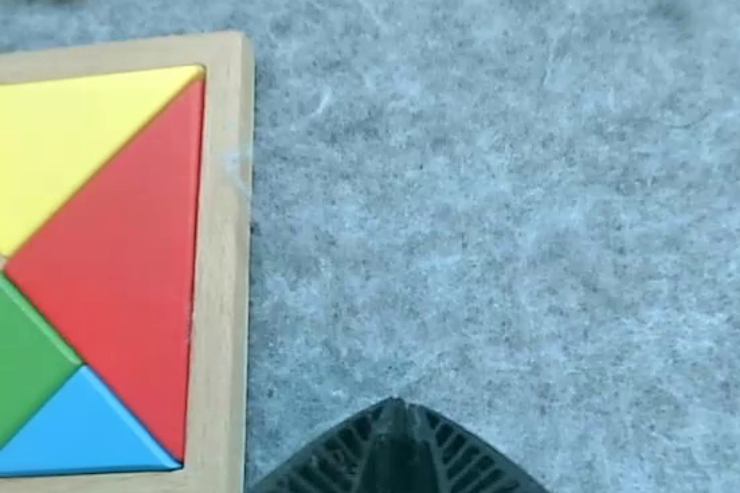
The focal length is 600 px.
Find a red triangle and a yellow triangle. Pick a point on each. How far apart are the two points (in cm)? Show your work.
Red triangle: pixel (105, 269), depth ≈ 14.1 cm
Yellow triangle: pixel (63, 126), depth ≈ 15.0 cm
Difference in the image plane ≈ 3.9 cm
Depth difference = 15.0 - 14.1 = 0.9 cm
Straight-line distance = sqrt(difference in the image plane^2 + depth difference^2) = sqrt(3.9^2 + 0.9^2) = 4.0 cm
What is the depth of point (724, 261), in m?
0.14
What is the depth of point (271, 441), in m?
0.14
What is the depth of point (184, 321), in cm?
13.7
